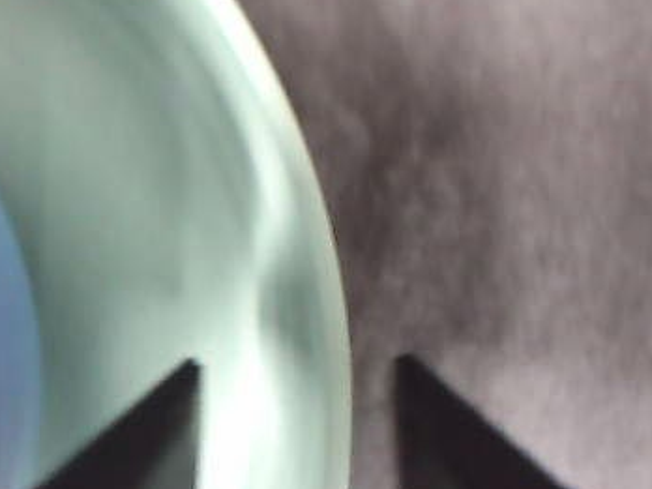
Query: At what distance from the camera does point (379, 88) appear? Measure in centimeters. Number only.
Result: 13.9
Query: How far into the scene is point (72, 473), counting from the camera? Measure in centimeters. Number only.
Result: 9.0
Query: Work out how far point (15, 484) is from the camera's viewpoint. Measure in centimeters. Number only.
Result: 12.2
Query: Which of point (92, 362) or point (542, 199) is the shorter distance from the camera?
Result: point (542, 199)
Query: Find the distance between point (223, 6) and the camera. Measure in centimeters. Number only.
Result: 11.6
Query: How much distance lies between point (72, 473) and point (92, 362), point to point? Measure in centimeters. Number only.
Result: 6.9
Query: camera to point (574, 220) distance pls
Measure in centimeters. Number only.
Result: 13.3
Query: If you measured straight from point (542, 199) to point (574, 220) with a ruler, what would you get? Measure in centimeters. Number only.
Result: 0.6
